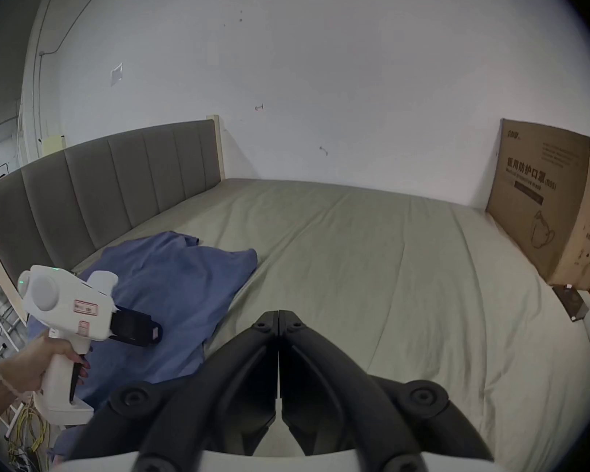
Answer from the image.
Question: Does the gap between the lens and pixel (306, 199) exceed 10 in?
Answer: yes

Question: quick check: pixel (278, 245) or pixel (187, 270) closer to cam?
Answer: pixel (187, 270)

Question: What's the distance from my viewpoint to pixel (193, 93) in inches? Number only.
Answer: 36.8

Question: Verify: pixel (323, 151) has smaller depth from the camera than pixel (438, 301).
Answer: no

Question: How far away from the viewer does pixel (302, 113) sit in inches? Number only.
Answer: 34.6

Question: Report the point-to-point distance between pixel (302, 113) and pixel (306, 199). Report lengths in inches. Number only.
Answer: 17.8

